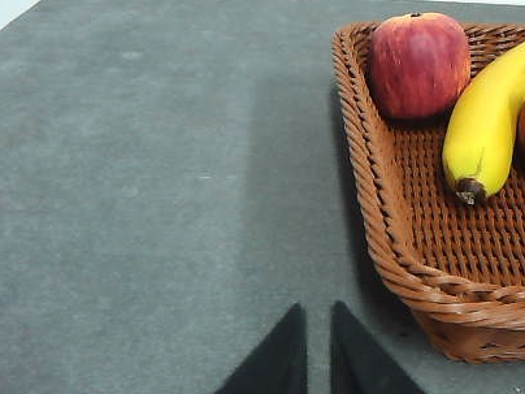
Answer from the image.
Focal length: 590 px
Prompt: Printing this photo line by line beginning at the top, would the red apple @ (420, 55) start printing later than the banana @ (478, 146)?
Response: no

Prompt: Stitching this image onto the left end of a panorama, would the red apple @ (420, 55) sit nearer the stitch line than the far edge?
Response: yes

